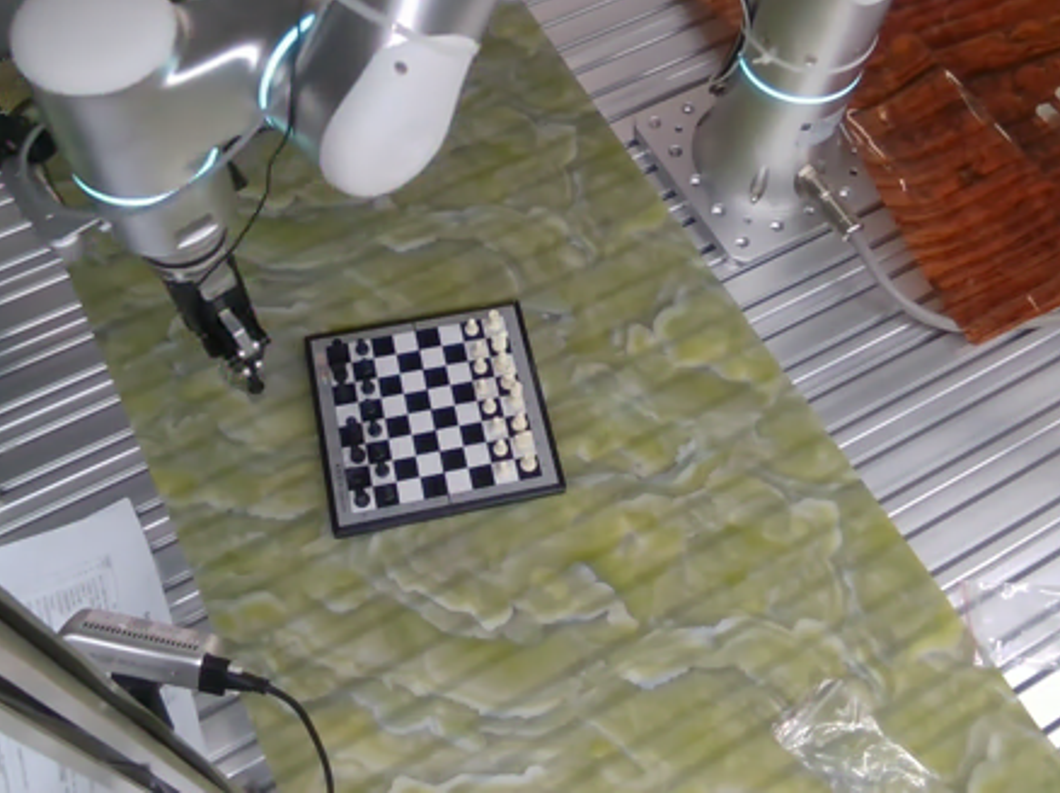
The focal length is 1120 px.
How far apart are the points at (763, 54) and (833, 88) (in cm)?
7.7
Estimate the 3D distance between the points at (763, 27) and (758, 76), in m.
0.06
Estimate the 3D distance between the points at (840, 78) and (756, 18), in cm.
10.0
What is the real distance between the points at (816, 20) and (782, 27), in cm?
3.6
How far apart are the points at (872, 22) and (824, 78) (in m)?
0.07
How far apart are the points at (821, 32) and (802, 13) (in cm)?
2.6
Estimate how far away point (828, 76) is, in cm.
105.3
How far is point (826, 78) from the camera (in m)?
1.05
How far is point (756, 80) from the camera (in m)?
1.09
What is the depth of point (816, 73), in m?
1.05
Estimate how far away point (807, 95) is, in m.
1.07
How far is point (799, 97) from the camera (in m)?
1.08
